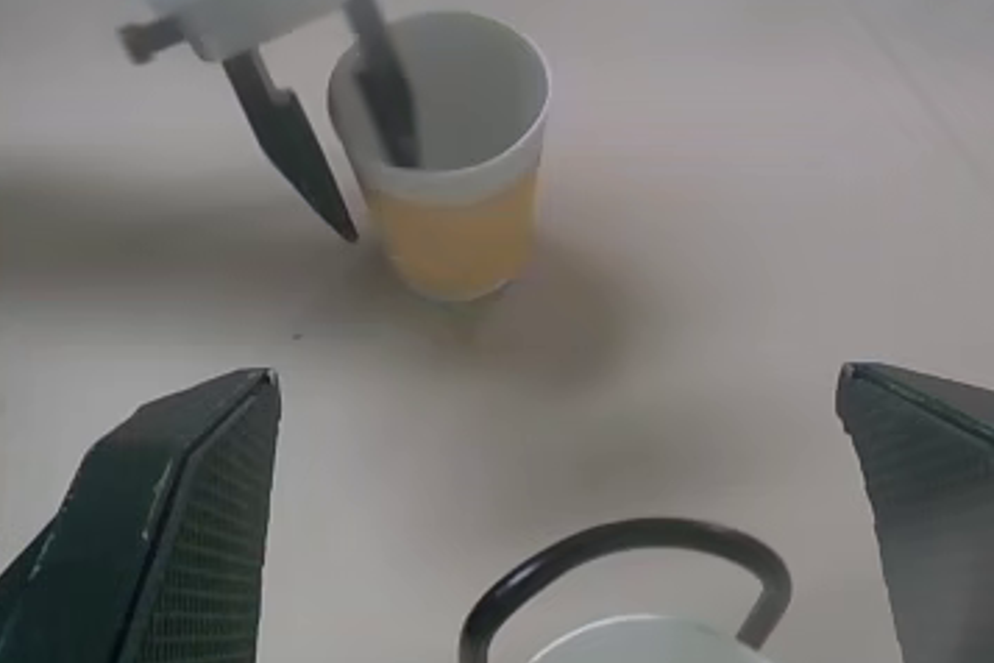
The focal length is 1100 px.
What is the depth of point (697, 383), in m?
0.385
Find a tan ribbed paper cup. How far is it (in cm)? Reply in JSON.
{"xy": [455, 215], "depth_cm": 36.1}
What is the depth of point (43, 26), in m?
0.501
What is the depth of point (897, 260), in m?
0.422
